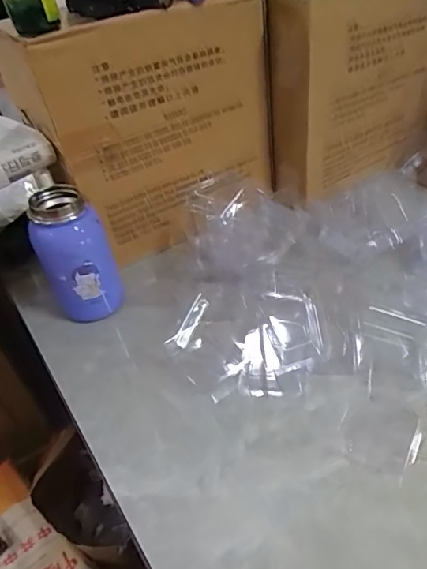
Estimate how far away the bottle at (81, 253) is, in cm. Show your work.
Edges: (45, 188), (104, 319)
True size ≈ 16.1 cm
Apparent size = sqrt((104 - 45)^2 + (319 - 188)^2) = 144 px
Focal length ≈ 470 px
Depth = focal length * true size / apparent size = 470 * 16.1 / 144 = 52.5 cm
